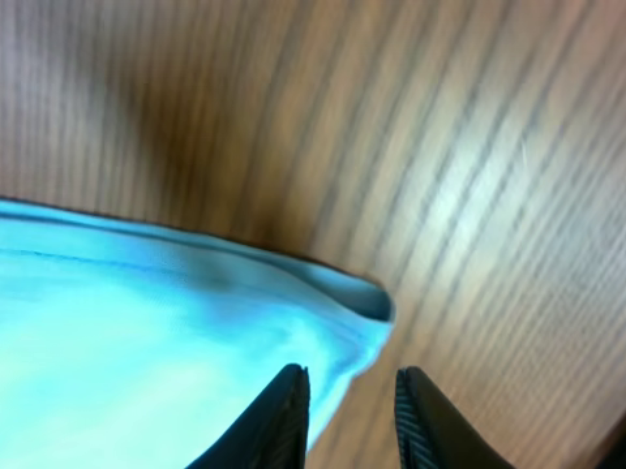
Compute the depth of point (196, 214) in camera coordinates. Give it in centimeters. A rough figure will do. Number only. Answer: 11
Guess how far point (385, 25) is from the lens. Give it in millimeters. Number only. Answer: 95
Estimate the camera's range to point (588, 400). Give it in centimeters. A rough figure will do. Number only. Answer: 17
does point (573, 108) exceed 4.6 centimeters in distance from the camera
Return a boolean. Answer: True
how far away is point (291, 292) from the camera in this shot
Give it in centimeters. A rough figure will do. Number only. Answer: 13
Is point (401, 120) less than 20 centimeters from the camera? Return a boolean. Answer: True
